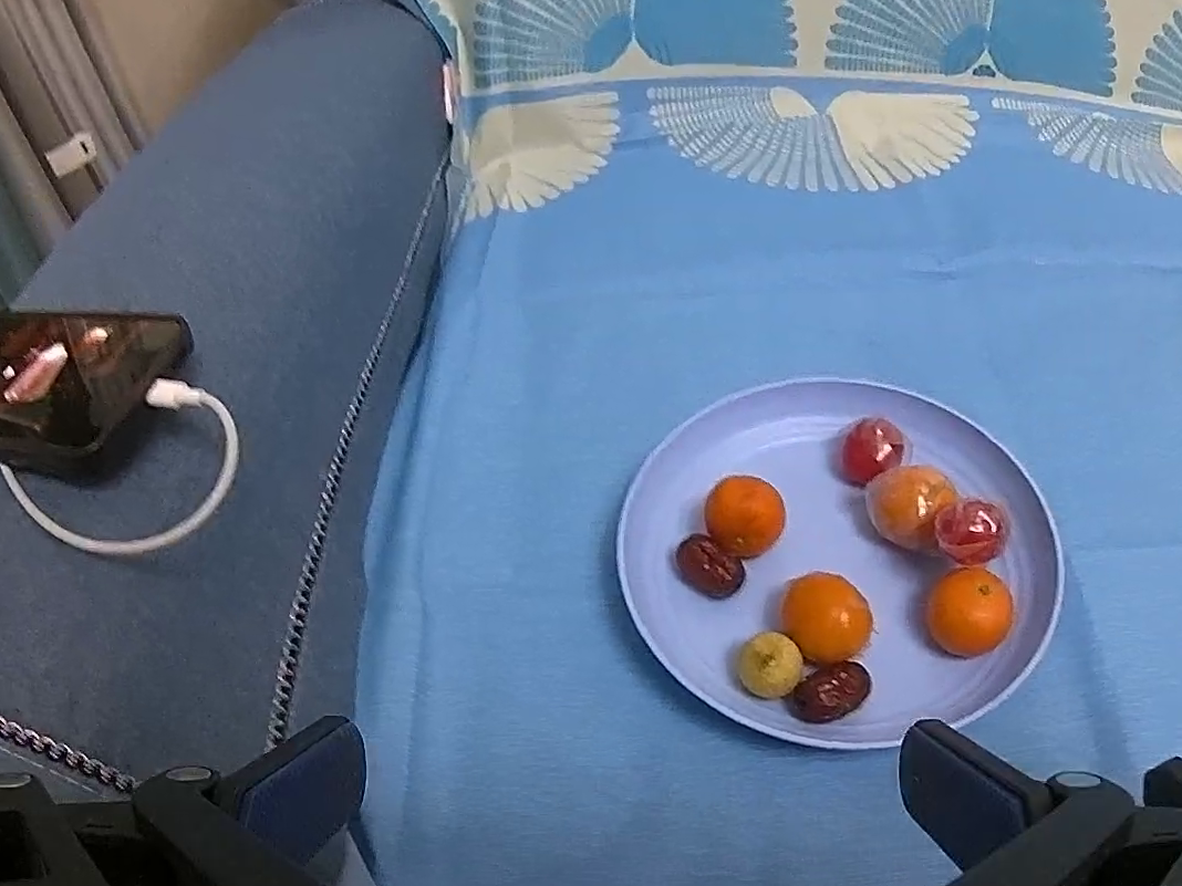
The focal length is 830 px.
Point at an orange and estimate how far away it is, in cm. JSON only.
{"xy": [825, 614], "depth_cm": 32.0}
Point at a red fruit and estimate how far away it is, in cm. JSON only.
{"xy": [873, 444], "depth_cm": 38.0}
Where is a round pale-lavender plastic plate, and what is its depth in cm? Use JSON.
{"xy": [781, 434], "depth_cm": 40.7}
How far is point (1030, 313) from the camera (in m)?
0.458
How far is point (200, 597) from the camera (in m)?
0.266
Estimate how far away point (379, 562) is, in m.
0.387
